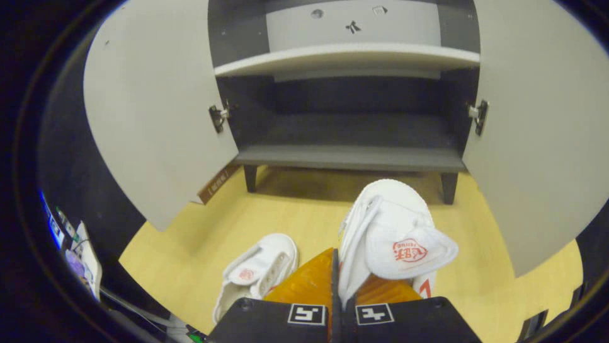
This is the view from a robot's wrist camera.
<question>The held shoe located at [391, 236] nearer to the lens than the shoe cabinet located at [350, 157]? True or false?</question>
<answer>True</answer>
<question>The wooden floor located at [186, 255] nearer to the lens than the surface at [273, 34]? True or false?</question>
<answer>True</answer>
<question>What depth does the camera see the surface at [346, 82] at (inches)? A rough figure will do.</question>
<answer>About 19in</answer>
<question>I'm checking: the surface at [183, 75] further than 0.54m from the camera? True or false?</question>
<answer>False</answer>
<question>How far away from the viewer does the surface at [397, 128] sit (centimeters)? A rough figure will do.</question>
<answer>About 43cm</answer>
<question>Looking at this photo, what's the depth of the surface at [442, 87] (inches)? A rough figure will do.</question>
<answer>About 15in</answer>
